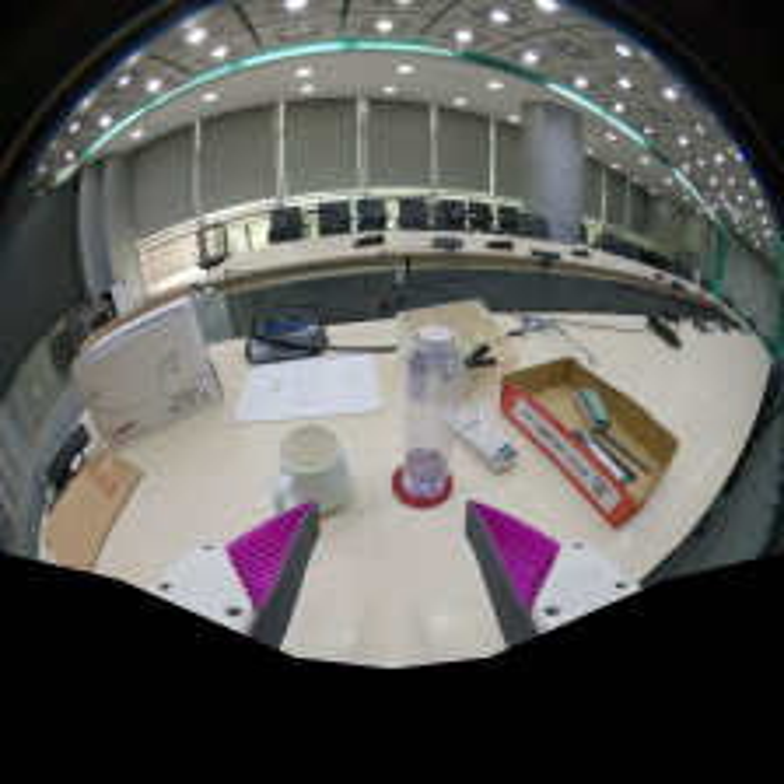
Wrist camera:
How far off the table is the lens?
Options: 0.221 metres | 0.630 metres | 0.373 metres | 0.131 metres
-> 0.373 metres
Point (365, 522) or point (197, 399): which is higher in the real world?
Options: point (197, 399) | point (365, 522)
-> point (197, 399)
